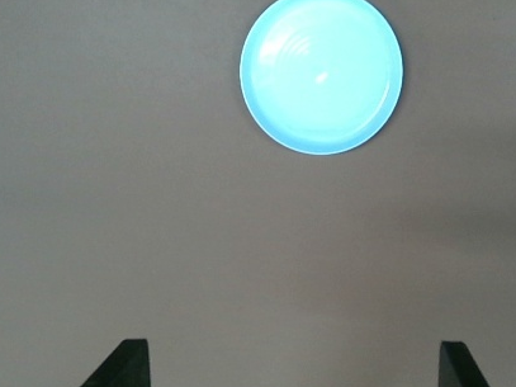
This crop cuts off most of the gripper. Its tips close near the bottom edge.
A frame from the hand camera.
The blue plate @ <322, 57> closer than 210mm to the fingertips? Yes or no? no
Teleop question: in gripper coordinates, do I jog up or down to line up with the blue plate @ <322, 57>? up
